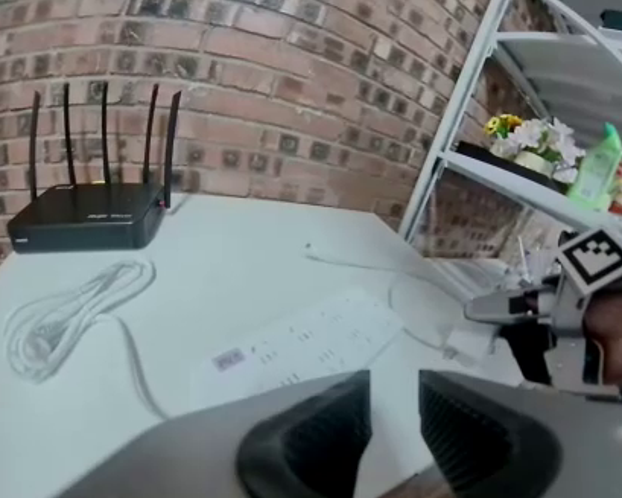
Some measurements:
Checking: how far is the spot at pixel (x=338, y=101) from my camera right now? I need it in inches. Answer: 20.1 inches
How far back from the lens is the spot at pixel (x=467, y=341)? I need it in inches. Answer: 8.5 inches
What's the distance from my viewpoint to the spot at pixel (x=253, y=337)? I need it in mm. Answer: 225 millimeters
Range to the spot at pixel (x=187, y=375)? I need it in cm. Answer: 18.9 centimeters
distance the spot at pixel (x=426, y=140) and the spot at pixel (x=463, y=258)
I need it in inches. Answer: 27.0 inches
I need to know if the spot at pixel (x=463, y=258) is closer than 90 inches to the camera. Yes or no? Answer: yes
